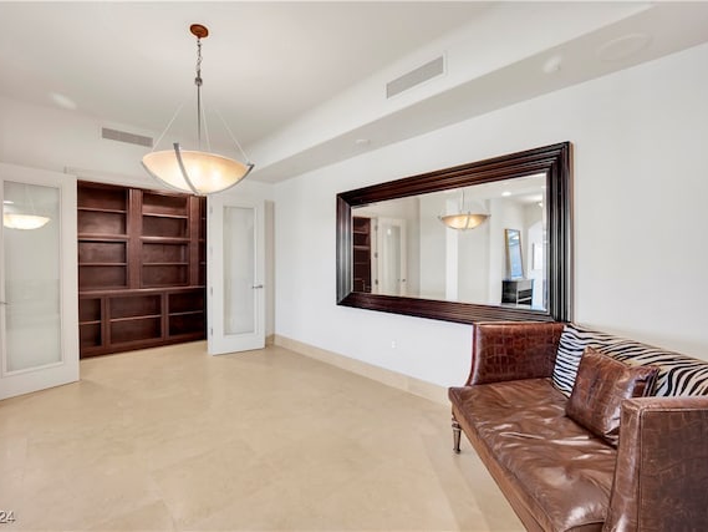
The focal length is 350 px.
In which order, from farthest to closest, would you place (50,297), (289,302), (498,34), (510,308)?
(289,302), (50,297), (510,308), (498,34)

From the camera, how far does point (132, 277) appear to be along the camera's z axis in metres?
4.87

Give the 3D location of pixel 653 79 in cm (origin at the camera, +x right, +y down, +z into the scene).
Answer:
(186, -116, 226)

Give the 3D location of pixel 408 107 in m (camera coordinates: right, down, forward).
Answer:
(0.44, -1.30, 2.90)

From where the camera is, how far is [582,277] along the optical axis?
2554 mm

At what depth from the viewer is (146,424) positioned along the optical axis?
2.76m

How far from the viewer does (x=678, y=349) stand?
2.18 meters

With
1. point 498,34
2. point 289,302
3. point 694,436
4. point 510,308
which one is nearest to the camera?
point 694,436

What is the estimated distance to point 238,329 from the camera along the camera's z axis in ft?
16.9

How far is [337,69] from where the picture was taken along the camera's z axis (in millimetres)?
3096

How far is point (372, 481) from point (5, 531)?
184cm

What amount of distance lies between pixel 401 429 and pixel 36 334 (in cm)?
381

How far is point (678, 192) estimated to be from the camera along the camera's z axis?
2.18 meters

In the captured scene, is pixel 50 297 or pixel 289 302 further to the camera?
pixel 289 302

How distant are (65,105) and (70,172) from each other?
749mm

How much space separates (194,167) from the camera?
2535 millimetres

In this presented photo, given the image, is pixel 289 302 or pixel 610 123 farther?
pixel 289 302

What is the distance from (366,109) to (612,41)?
5.96ft

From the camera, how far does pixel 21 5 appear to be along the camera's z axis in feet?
7.53

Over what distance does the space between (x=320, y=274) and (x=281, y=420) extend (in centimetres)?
220

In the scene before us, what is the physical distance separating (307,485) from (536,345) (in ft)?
5.60

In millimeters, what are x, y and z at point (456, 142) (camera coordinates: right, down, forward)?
(923, -1121, 3237)
